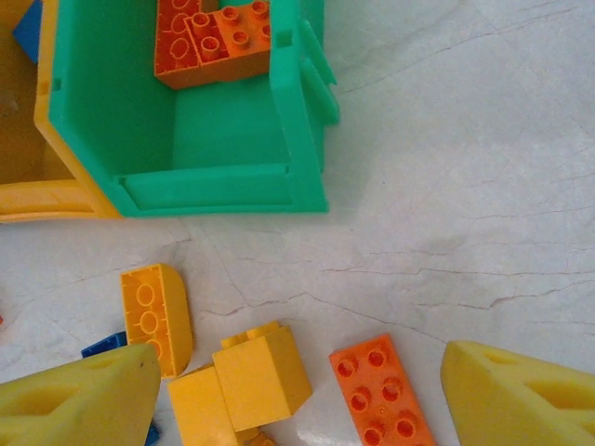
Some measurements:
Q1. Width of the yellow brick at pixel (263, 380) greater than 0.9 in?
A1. Yes.

